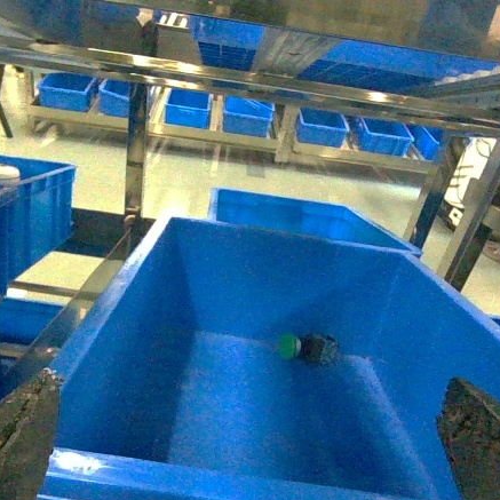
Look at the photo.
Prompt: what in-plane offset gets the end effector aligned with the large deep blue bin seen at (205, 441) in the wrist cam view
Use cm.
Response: 1.5 cm left / 31.8 cm down.

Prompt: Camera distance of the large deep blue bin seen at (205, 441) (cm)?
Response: 49.1 cm.

